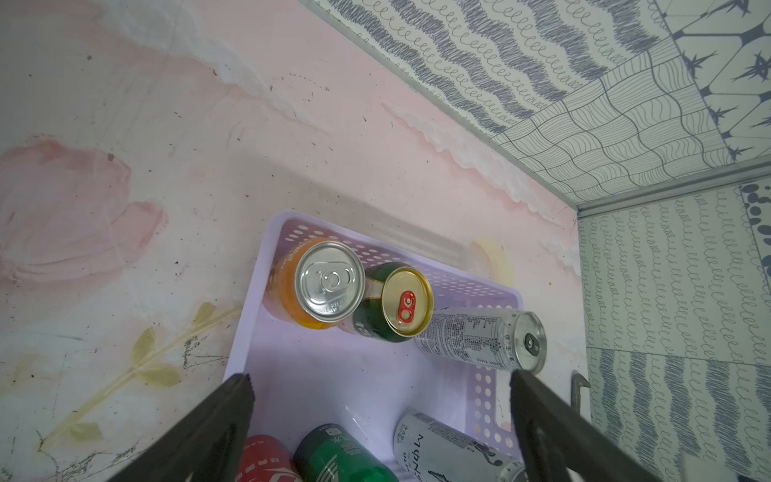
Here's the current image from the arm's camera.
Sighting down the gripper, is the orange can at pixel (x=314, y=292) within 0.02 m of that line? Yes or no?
no
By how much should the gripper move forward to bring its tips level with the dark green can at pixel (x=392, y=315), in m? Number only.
0.107
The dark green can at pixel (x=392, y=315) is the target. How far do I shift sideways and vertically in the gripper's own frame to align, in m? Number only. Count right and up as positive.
[0.009, -0.066]
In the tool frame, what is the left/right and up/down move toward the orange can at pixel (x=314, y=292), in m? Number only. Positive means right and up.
[-0.046, -0.031]
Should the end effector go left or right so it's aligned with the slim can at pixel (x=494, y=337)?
right
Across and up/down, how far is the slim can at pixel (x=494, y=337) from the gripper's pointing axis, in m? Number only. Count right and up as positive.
[0.110, -0.113]
